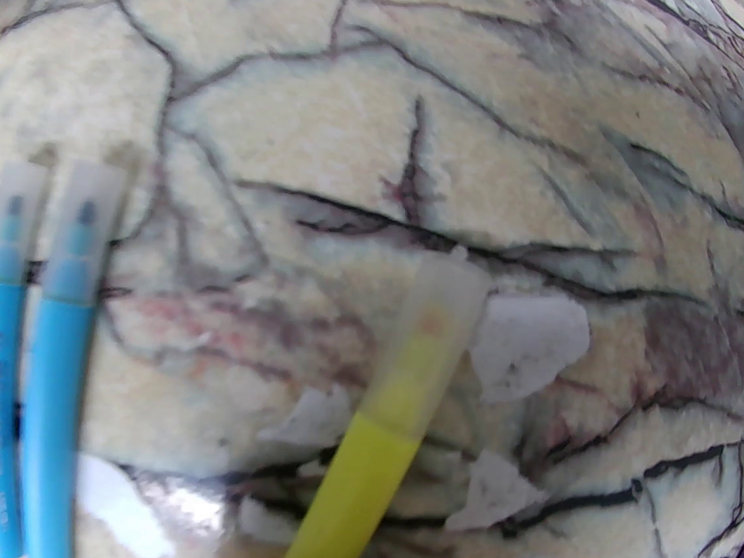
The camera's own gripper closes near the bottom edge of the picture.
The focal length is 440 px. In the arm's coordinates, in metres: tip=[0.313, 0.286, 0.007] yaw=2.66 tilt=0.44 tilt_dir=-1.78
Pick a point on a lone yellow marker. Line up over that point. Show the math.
Lone yellow marker: at (360, 462)
Going straight down, the gripper lands at: (329, 548)
Gap right in the picture ≈ 0.006 m
Gap up in the picture ≈ 0.022 m
Picture right, in the arm's axes = (cos(yaw), sin(yaw)) = (cos(2.66), sin(2.66)) = (-0.886, 0.463)
Picture up, in the arm's axes = (-sin(yaw), cos(yaw)) = (-0.463, -0.886)
Move = gap right × picture right + gap up × picture up = 0.006 × (-0.886, 0.463) + 0.022 × (-0.463, -0.886) = (-0.016, -0.017) m
Goal = tip + move = (0.313, 0.286) + (-0.016, -0.017) = (0.297, 0.269) m
Length of the move = √((-0.016)² + (-0.017)²) = 0.023 m
Lined up already (within 0.02 m)? 0.023 ≥ 0.02, so no
